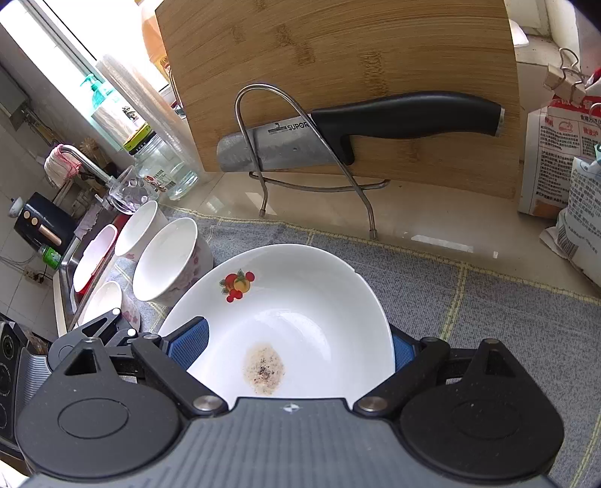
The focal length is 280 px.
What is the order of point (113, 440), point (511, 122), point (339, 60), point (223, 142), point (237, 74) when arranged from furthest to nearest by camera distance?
point (223, 142)
point (237, 74)
point (339, 60)
point (511, 122)
point (113, 440)

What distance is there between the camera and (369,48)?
139mm

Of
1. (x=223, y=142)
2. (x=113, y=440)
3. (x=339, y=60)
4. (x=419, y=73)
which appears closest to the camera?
(x=113, y=440)

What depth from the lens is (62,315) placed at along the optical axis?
0.58 m

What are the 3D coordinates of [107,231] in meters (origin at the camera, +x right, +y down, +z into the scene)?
(-0.521, -0.074, 0.671)

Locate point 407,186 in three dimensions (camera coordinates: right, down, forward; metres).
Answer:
(0.113, -0.069, 0.249)

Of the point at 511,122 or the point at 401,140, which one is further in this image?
the point at 401,140

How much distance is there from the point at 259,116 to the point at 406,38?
150 millimetres

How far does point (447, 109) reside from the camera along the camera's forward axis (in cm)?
11.8

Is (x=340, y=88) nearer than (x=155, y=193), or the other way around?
(x=340, y=88)

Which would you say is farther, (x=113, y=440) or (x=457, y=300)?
(x=457, y=300)

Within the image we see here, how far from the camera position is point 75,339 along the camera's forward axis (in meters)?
0.19

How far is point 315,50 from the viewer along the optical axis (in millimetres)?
162

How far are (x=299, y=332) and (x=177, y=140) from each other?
38.8cm

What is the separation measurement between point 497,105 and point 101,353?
20.2cm

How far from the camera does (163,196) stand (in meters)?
0.55

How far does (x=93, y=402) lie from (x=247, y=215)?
0.31 meters

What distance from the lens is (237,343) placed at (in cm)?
17.5

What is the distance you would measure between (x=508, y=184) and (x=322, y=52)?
155mm

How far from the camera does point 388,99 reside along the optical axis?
5.48 inches

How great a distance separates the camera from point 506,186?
13.4 centimetres

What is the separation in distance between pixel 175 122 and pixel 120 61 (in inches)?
5.73

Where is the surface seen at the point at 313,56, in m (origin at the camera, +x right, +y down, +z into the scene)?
(0.017, -0.148, 0.166)
